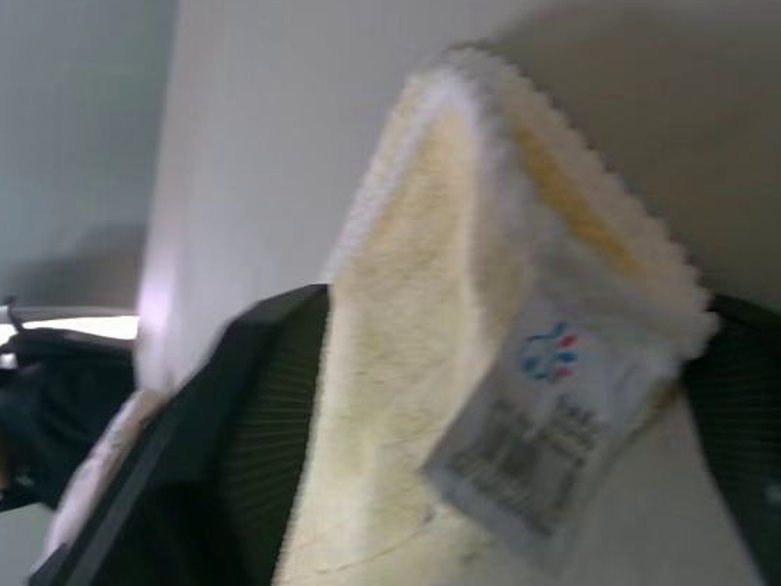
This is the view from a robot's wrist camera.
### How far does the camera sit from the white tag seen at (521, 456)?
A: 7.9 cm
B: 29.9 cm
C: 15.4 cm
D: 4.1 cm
A

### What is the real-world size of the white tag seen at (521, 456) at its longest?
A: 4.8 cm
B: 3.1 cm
B

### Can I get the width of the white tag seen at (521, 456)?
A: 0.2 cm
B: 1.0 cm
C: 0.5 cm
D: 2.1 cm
D

